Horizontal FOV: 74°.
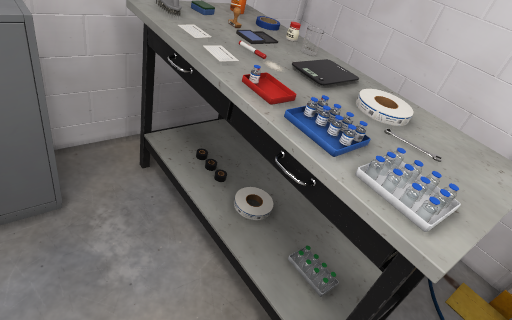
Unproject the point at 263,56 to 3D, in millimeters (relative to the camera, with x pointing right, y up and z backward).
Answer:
(27, 374, -1227)

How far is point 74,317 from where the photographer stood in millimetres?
1253

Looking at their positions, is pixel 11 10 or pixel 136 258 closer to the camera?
pixel 11 10

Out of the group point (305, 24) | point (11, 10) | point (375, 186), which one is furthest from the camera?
point (305, 24)

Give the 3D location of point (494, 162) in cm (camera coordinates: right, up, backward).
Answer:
(71.2, -0.7, -101.2)

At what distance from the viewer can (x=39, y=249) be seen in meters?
1.428

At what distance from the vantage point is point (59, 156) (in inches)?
73.82

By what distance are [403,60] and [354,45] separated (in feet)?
1.143

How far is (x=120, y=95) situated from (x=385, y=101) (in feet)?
4.809

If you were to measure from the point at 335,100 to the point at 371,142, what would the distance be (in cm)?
22.7

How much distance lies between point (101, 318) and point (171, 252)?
38.6 cm

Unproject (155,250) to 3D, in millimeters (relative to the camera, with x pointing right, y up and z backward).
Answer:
(-460, -414, -1552)

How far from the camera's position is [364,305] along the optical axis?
86.5cm

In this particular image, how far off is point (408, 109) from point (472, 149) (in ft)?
0.736

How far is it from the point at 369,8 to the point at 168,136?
4.614ft

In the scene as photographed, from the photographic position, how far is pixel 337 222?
868 mm

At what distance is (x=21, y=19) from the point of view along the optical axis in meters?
1.069

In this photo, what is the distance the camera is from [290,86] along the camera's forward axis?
1.103 meters

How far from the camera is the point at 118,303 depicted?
52.33 inches

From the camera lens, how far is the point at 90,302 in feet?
4.291

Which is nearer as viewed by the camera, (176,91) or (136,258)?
(136,258)

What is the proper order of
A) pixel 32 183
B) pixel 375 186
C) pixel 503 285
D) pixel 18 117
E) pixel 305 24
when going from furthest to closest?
pixel 305 24 → pixel 503 285 → pixel 32 183 → pixel 18 117 → pixel 375 186

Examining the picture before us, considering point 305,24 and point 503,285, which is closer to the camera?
point 503,285
